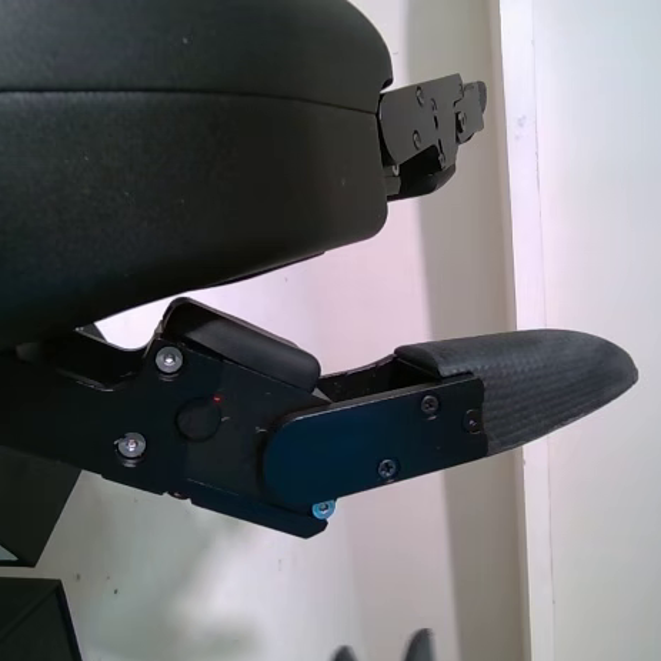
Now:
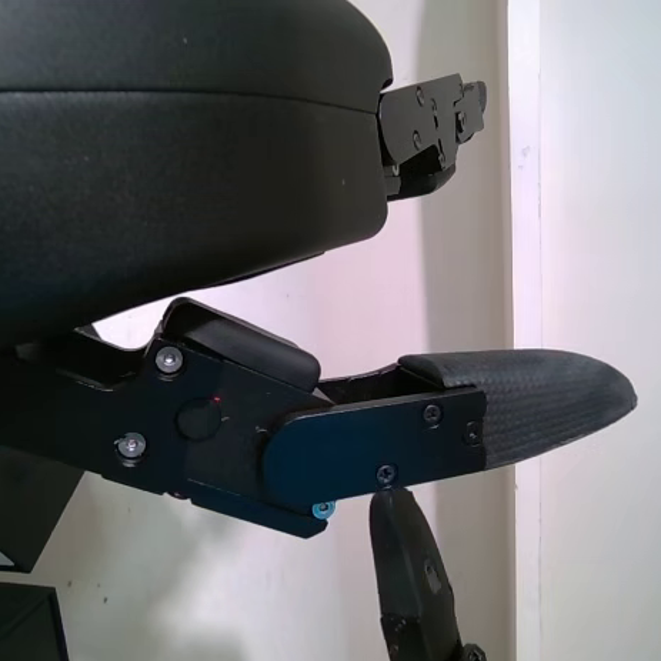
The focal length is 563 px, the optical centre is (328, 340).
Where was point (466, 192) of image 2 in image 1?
[462, 166]
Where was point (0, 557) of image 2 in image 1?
[3, 552]
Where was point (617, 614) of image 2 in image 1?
[629, 586]
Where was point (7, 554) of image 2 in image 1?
[10, 549]
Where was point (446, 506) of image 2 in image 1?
[454, 485]
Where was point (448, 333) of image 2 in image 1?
[450, 311]
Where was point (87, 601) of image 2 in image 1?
[97, 595]
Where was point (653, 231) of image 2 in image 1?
[654, 199]
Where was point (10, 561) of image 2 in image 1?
[13, 556]
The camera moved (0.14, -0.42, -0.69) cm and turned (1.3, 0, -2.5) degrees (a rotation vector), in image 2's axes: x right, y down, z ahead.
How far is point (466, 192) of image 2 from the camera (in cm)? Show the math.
In image 1: (462, 166)
Lens distortion: small
With the camera's turn undone = (462, 166) rotated by (-1.3, 0, 2.5) degrees = (468, 186)
Parallax in y = 186 − 192 = -6 px, too small to triangulate
Estimated depth ≈ 58.8 cm
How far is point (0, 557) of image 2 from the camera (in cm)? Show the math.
In image 1: (3, 552)
Lens distortion: small
With the camera's turn undone = (3, 552) rotated by (-1.3, 0, 2.5) degrees = (-9, 552)
Parallax in x = -9 − 0 = -9 px, too small to triangulate
Estimated depth ≈ 18.3 cm
